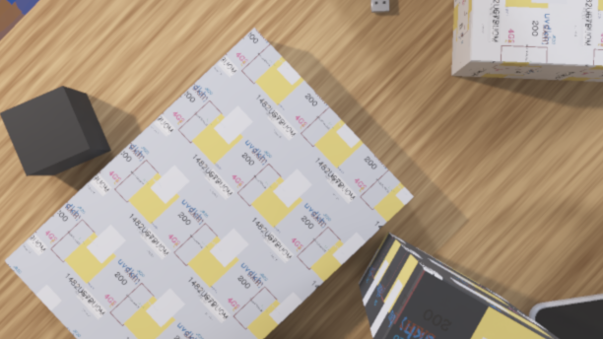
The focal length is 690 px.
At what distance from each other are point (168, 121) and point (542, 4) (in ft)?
0.780

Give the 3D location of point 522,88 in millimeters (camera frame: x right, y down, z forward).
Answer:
(150, -55, 463)

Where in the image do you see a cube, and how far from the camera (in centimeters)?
(55, 132), 43.3 centimeters

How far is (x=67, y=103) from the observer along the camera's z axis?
43.2 cm

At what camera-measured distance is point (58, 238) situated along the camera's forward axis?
0.440 meters

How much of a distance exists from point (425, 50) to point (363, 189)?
109mm

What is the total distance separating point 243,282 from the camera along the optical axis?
43.5 cm

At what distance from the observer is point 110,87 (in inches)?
18.68

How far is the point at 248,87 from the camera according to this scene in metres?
0.435

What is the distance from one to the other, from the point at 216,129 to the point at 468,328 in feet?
0.695

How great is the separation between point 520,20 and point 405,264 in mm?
169

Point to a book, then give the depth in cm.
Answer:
[209, 228], 43.6 cm

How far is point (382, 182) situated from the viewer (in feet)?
1.417

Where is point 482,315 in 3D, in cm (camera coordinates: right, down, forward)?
(7.6, 6.2, 29.1)

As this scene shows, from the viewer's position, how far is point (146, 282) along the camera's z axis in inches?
17.22

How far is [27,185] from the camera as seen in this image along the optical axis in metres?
0.476
